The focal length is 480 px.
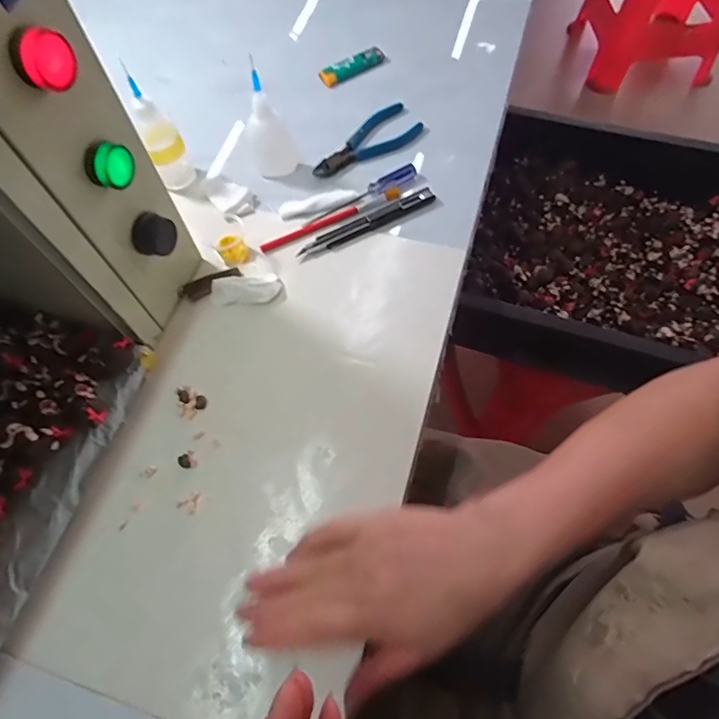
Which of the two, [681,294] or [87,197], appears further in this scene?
[681,294]

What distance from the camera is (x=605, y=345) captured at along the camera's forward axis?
0.60m

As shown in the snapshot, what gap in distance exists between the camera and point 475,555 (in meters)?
0.29

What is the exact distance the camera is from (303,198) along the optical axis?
18.90 inches

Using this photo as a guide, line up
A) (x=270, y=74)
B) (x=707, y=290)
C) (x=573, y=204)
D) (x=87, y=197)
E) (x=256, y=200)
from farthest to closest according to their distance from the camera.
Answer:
1. (x=573, y=204)
2. (x=707, y=290)
3. (x=270, y=74)
4. (x=256, y=200)
5. (x=87, y=197)

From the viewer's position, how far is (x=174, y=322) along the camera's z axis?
42.3 cm

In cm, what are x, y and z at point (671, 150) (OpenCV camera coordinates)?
(48.3, -32.4, 74.9)

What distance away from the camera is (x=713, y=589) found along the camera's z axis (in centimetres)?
22.7

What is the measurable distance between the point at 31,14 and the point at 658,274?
2.574ft

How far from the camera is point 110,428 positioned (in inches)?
14.63

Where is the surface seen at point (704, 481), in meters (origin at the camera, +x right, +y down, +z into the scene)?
(0.214, 0.076, 0.300)

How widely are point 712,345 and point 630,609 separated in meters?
0.55

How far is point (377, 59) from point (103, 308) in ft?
1.42

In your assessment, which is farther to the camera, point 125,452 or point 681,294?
point 681,294

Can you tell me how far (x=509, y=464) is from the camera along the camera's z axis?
0.48 metres

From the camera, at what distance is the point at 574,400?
753mm

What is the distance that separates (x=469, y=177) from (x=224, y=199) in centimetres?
24.5

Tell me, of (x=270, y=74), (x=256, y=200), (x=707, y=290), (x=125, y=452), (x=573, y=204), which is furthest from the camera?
(x=573, y=204)

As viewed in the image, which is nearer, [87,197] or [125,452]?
[87,197]

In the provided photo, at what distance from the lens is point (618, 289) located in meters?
0.73

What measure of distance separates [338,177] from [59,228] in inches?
10.82

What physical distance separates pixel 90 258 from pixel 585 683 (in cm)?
38.1

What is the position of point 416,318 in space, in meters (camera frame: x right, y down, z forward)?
(0.050, -0.036, 0.423)
